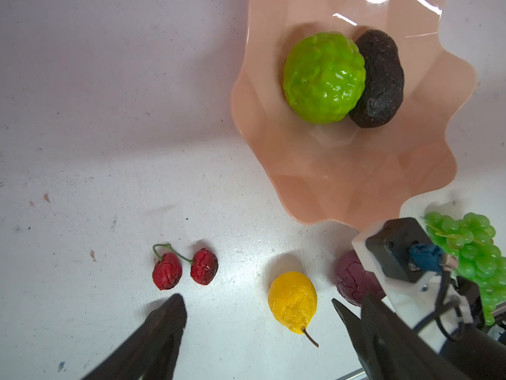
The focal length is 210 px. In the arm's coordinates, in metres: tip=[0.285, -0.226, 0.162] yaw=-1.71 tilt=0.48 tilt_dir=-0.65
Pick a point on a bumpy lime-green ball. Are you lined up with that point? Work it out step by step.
Bumpy lime-green ball: at (324, 72)
Where the gripper would land: (235, 228)
Error right in the image ≈ 0.066 m
Error up in the image ≈ 0.135 m
Image right, in the arm's axes = (cos(yaw), sin(yaw)) = (cos(-1.71), sin(-1.71)) = (-0.139, -0.990)
Image up, in the arm's axes = (-sin(yaw), cos(yaw)) = (0.990, -0.139)
Move = error right · image right + error up · image up = 0.066 · (-0.139, -0.990) + 0.135 · (0.990, -0.139) = (0.124, -0.084) m
Goal = tip + move = (0.285, -0.226) + (0.124, -0.084) = (0.409, -0.310) m
Distance to move = √(0.124² + (-0.084)²) = 0.150 m
Lined up (within 0.02 m)? 0.150 ≥ 0.02, so no
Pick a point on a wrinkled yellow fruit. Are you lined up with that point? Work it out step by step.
Wrinkled yellow fruit: at (293, 296)
Where the gripper would land: (235, 228)
Error right in the image ≈ 0.054 m
Error up in the image ≈ -0.060 m
Image right, in the arm's axes = (cos(yaw), sin(yaw)) = (cos(-1.71), sin(-1.71)) = (-0.139, -0.990)
Image up, in the arm's axes = (-sin(yaw), cos(yaw)) = (0.990, -0.139)
Move = error right · image right + error up · image up = 0.054 · (-0.139, -0.990) + (-0.060) · (0.990, -0.139) = (-0.067, -0.045) m
Goal = tip + move = (0.285, -0.226) + (-0.067, -0.045) = (0.218, -0.271) m
Distance to move = √((-0.067)² + (-0.045)²) = 0.081 m
Lined up (within 0.02 m)? 0.081 ≥ 0.02, so no
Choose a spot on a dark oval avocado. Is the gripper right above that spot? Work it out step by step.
Dark oval avocado: at (377, 106)
Where the gripper would land: (235, 228)
Error right in the image ≈ 0.134 m
Error up in the image ≈ 0.120 m
Image right, in the arm's axes = (cos(yaw), sin(yaw)) = (cos(-1.71), sin(-1.71)) = (-0.139, -0.990)
Image up, in the arm's axes = (-sin(yaw), cos(yaw)) = (0.990, -0.139)
Move = error right · image right + error up · image up = 0.134 · (-0.139, -0.990) + 0.120 · (0.990, -0.139) = (0.100, -0.149) m
Goal = tip + move = (0.285, -0.226) + (0.100, -0.149) = (0.385, -0.375) m
Distance to move = √(0.100² + (-0.149)²) = 0.179 m
Lined up (within 0.02 m)? 0.179 ≥ 0.02, so no
